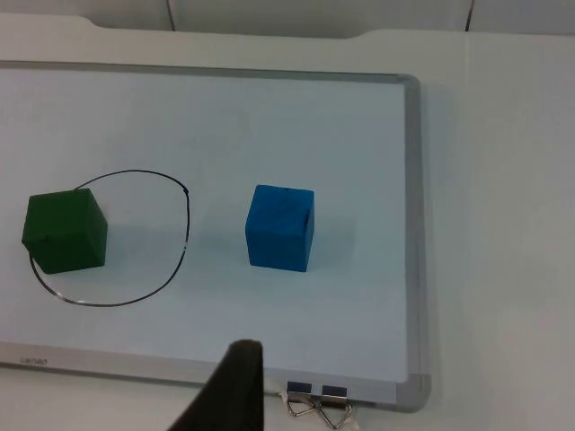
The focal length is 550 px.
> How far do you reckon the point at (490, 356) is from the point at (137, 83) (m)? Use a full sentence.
The distance of the point at (490, 356) from the point at (137, 83) is about 0.48 meters.
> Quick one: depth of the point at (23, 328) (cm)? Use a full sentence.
The point at (23, 328) sits 45 centimeters from the camera.
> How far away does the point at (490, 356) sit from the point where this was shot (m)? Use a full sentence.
The point at (490, 356) appears at a camera distance of 0.42 meters.
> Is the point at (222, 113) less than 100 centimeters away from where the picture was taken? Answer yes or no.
Yes.
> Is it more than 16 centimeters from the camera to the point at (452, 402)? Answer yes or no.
Yes.
